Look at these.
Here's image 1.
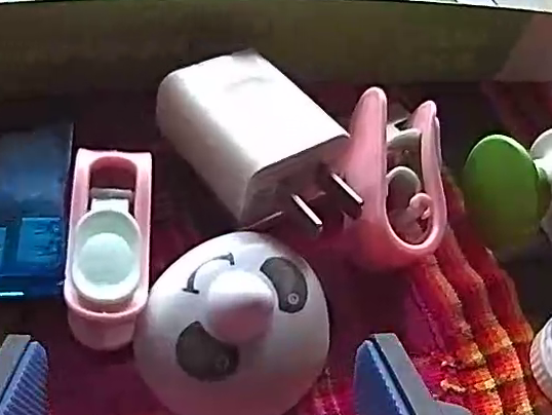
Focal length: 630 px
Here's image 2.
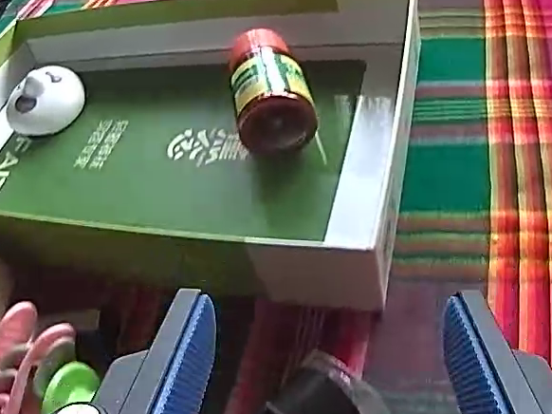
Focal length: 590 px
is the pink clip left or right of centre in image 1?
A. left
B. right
B. right
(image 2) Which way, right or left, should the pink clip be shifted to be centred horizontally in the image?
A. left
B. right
B. right
